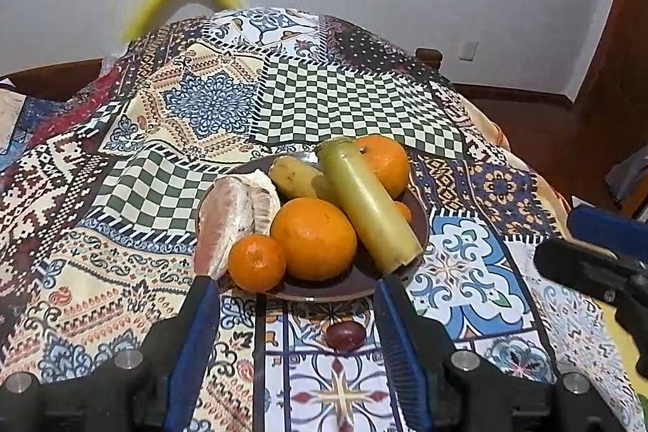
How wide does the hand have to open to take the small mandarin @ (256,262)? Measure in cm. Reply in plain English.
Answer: To fit around the small mandarin @ (256,262), the fingers should spread 3.7 cm.
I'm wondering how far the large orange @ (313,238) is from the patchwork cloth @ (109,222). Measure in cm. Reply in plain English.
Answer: The patchwork cloth @ (109,222) and the large orange @ (313,238) are 16.4 cm apart.
